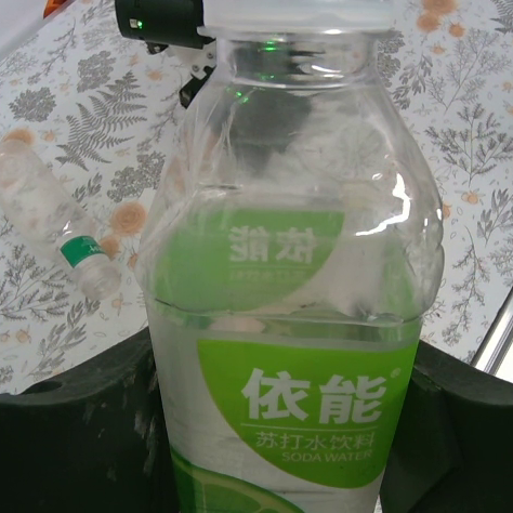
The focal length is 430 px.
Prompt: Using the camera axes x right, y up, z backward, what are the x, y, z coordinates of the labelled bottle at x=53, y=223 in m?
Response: (-0.218, 0.030, -0.416)

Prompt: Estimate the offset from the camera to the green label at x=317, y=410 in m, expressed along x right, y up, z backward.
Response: (0.009, -0.032, -0.086)

